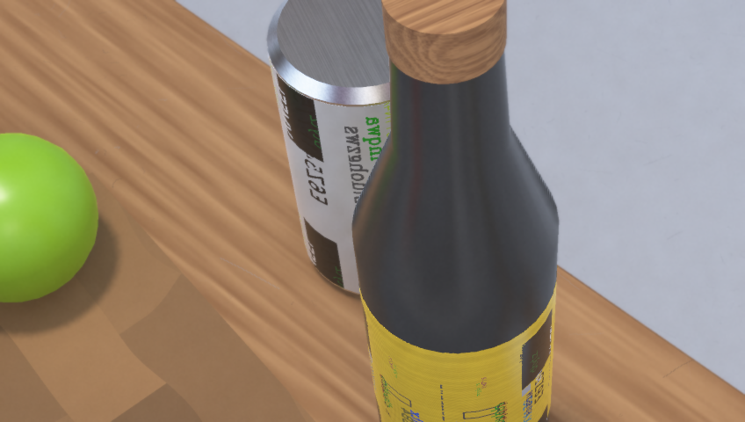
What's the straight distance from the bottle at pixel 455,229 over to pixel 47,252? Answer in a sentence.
I get 0.215 metres.

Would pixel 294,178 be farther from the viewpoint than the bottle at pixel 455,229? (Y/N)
Y.

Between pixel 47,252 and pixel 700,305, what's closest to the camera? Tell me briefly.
Pixel 47,252, I think.

